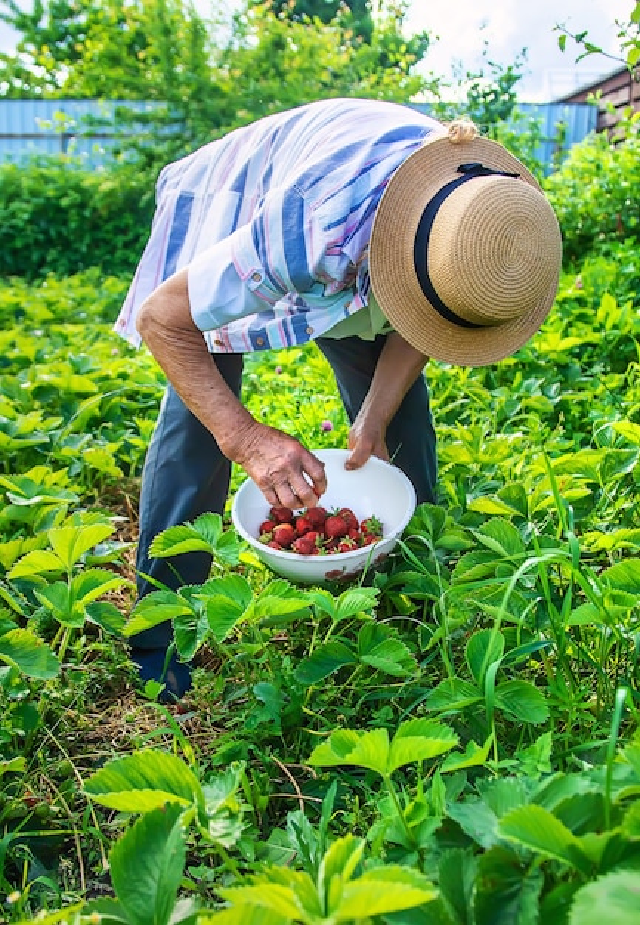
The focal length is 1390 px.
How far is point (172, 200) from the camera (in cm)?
237.6
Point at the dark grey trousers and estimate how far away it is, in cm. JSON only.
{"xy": [206, 470], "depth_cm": 231.4}
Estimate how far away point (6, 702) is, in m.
1.903
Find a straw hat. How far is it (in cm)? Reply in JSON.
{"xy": [464, 251], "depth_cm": 183.1}
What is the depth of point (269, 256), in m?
1.949
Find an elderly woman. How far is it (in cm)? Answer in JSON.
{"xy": [330, 281], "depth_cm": 199.3}
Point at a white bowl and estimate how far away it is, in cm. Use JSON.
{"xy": [339, 492], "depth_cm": 235.4}
